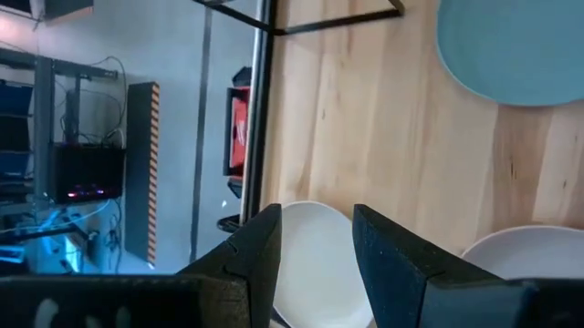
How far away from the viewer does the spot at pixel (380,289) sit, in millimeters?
82 millimeters
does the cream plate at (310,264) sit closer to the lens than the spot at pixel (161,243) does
Yep
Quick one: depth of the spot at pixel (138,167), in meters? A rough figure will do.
2.51 meters
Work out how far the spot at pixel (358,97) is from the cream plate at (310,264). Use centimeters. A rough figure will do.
26 centimeters
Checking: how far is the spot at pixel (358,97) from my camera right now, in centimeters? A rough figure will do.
40 centimeters
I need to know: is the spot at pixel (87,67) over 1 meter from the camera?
Yep
